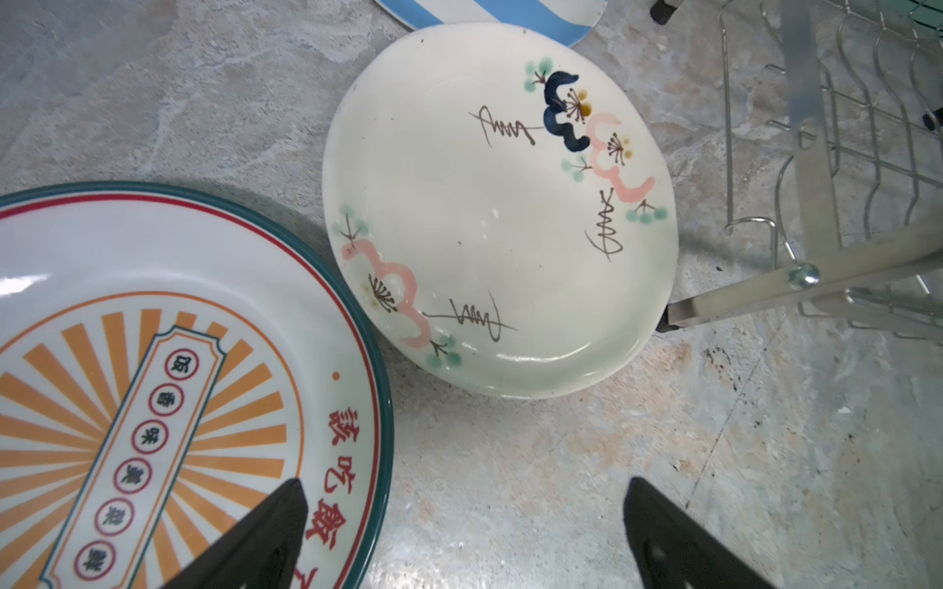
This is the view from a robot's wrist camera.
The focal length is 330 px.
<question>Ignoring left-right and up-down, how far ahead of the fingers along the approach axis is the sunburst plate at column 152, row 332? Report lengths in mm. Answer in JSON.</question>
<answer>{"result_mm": 66}</answer>
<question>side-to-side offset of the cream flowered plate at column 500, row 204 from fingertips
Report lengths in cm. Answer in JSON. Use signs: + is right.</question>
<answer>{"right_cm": 2.2}</answer>
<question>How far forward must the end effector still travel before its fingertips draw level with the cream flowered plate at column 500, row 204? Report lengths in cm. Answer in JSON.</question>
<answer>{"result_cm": 13.2}</answer>
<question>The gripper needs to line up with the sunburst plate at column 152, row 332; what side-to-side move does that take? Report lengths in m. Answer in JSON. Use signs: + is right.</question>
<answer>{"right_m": -0.137}</answer>
